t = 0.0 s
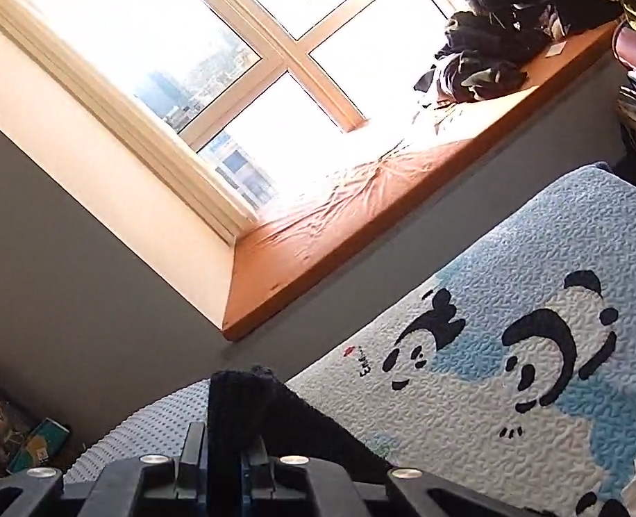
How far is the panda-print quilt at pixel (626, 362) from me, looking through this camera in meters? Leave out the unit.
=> 0.58
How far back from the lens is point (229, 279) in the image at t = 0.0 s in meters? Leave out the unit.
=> 1.95
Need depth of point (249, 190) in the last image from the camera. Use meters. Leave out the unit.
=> 2.29
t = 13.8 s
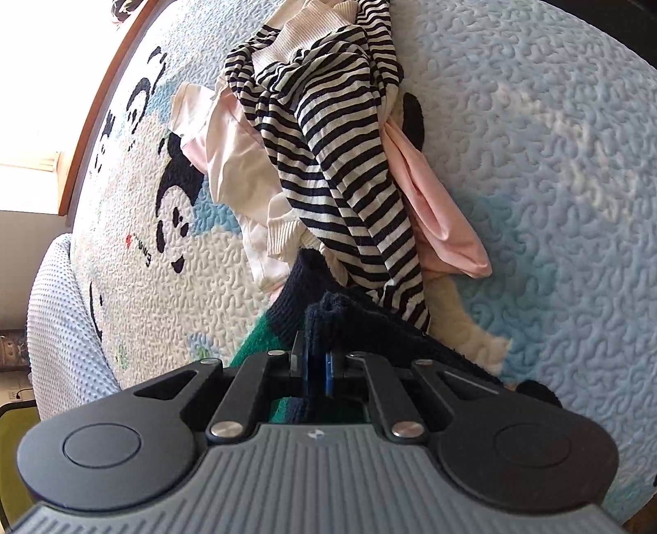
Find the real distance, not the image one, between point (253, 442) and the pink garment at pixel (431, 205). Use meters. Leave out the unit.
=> 0.18
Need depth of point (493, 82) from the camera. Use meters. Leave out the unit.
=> 0.19
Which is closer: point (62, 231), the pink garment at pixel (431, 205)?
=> pink garment at pixel (431, 205)
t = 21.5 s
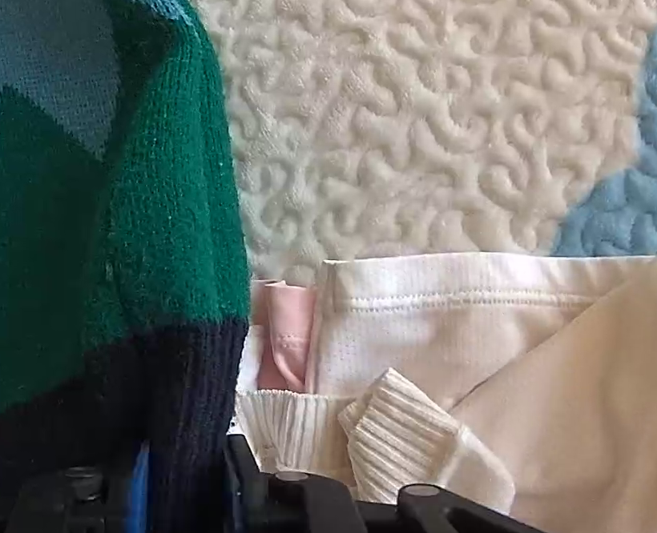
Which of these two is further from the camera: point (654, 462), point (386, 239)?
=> point (386, 239)
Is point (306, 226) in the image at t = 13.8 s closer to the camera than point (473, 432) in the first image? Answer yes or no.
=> yes
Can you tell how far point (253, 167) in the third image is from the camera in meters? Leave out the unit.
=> 0.23
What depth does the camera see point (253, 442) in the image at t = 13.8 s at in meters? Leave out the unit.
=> 0.05
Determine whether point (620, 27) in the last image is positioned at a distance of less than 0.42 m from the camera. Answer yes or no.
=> yes
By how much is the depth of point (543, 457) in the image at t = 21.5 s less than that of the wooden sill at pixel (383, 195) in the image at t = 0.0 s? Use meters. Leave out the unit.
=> 1.35
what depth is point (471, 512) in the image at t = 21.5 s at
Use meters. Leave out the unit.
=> 0.08
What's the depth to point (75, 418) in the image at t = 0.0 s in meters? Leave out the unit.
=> 1.67
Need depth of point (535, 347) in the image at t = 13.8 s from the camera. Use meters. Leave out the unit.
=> 0.18
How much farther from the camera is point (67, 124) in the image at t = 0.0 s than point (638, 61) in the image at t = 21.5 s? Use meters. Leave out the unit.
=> 1.47
